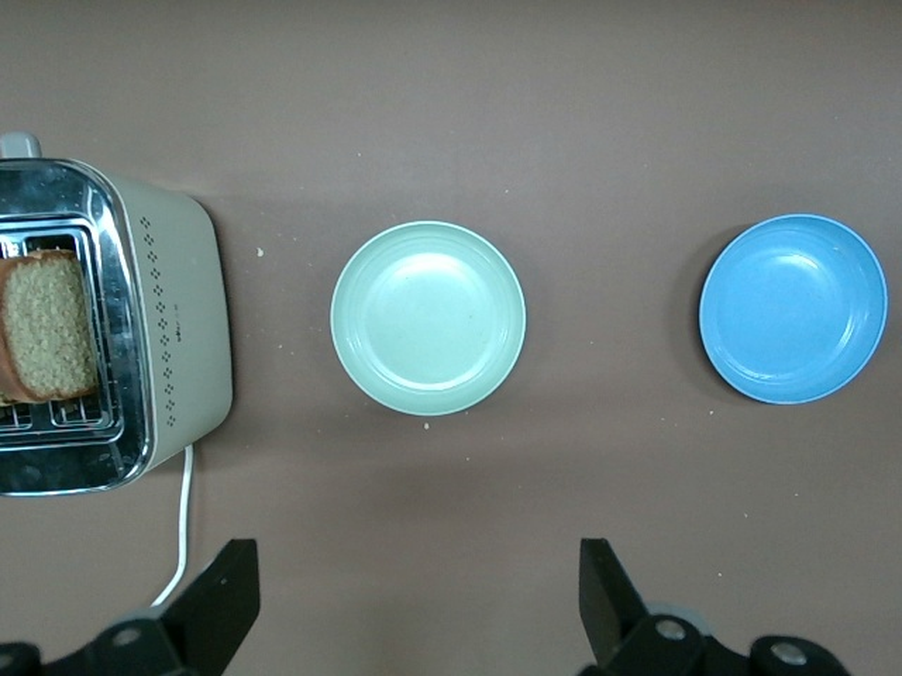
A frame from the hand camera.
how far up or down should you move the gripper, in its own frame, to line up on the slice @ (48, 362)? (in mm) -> up 30 millimetres
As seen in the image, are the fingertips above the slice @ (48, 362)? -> no
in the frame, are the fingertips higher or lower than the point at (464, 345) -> lower
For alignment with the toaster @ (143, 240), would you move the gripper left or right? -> left
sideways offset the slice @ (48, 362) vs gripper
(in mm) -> left 274 millimetres
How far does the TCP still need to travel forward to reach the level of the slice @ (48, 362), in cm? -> approximately 21.6 centimetres
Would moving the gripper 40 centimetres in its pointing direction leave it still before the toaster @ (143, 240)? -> no
